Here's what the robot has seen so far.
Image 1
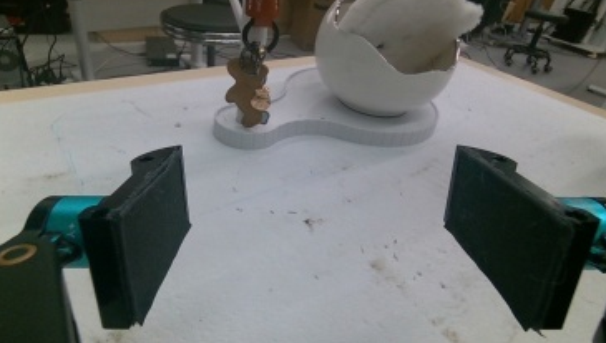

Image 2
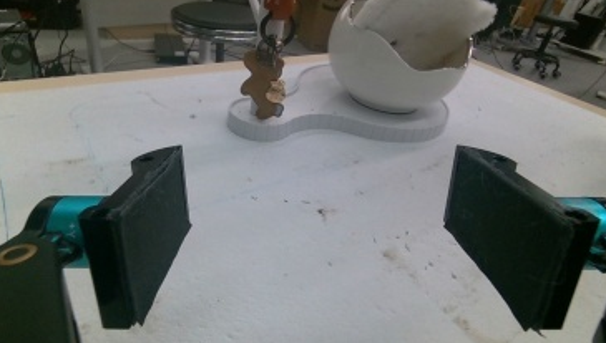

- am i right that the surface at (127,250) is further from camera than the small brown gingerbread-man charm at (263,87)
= no
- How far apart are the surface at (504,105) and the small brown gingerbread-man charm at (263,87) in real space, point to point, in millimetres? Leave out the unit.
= 352
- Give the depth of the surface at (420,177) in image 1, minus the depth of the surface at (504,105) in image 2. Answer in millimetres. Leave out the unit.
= -177
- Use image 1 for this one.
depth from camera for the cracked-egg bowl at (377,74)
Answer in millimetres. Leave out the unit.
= 310
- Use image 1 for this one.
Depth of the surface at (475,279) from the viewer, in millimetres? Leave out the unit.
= 224
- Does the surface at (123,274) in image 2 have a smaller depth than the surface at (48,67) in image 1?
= yes
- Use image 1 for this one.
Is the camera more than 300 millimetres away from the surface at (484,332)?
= no
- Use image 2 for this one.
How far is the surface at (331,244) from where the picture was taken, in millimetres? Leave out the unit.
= 223
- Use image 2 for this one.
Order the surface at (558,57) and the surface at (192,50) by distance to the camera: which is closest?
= surface at (192,50)
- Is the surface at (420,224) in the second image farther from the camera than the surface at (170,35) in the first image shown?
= no
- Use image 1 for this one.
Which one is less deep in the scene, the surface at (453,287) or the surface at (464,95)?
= surface at (453,287)
